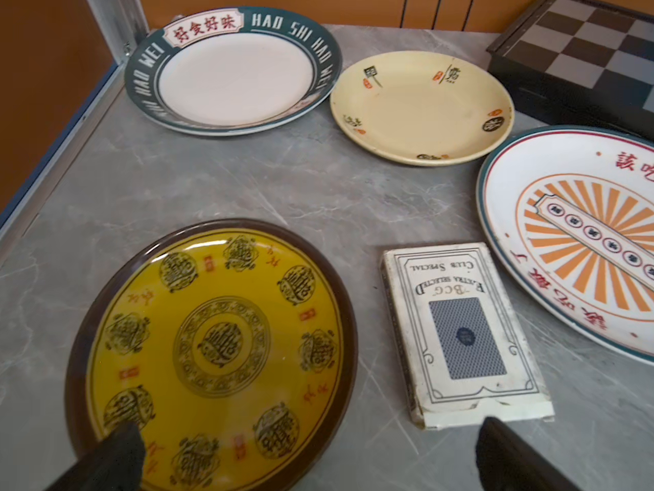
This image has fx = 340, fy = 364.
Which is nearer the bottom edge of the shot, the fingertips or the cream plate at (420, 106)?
the fingertips
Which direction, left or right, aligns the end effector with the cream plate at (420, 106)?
right
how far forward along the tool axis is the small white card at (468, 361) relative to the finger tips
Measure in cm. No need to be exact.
7cm
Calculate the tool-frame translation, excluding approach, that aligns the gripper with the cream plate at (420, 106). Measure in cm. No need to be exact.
right 10cm; up 5cm
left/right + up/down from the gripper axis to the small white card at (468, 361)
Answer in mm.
right 77mm; down 39mm
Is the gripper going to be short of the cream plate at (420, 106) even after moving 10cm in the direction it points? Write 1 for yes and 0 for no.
1
